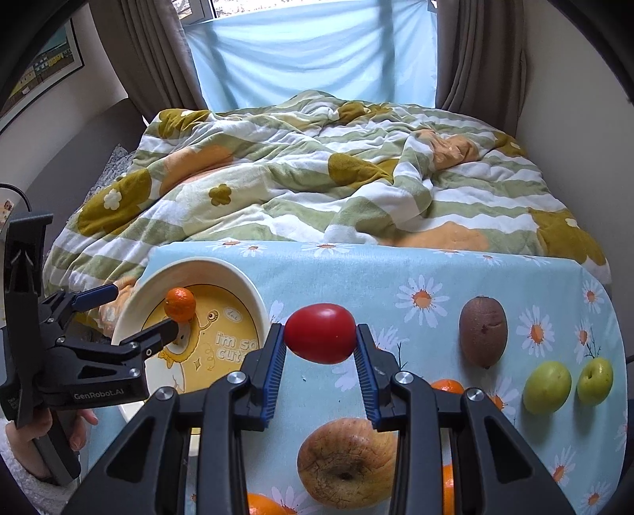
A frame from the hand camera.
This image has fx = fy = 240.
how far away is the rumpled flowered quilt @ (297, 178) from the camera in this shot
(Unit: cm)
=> The camera is 60.3 centimeters from the rumpled flowered quilt @ (297, 178).
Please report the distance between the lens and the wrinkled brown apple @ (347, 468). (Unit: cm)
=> It's roughly 10.7 centimeters from the lens.
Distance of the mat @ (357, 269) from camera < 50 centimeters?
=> Yes
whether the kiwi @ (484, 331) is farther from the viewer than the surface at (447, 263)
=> No
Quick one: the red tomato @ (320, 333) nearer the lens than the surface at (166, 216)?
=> Yes
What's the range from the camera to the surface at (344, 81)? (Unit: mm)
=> Around 1008 millimeters.
